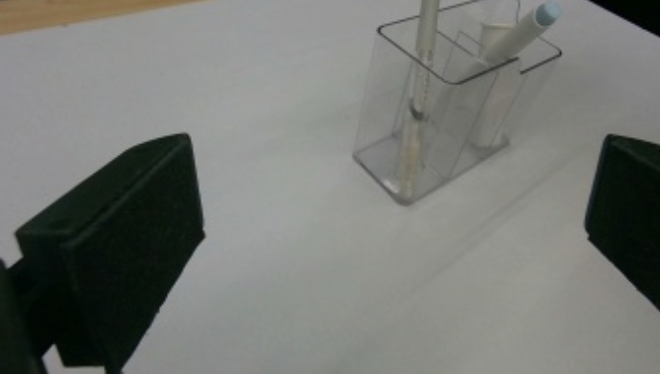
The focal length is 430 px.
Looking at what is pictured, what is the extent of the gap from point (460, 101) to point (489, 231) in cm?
10.1

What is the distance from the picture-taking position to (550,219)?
293 mm

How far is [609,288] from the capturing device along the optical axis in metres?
0.26

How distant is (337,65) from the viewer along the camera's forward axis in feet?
1.27

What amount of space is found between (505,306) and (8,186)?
0.995 feet

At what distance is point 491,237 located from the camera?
0.28m

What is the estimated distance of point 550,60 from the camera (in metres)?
0.27

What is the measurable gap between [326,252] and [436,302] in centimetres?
7.0

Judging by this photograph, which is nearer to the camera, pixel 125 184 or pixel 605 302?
pixel 125 184

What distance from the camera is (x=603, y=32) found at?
503 mm

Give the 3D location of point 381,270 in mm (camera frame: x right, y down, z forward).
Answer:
(31, 50, 254)

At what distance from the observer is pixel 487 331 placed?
235mm

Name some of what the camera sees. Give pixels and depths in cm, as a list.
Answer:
- holder [389, 83]: 24.5 cm

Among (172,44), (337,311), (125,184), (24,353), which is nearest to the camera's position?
(24,353)

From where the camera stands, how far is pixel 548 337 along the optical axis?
23.5cm

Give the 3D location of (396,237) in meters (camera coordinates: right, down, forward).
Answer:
(0.043, 0.032, 0.272)

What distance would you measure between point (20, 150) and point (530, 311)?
1.092 feet

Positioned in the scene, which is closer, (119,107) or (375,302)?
(375,302)
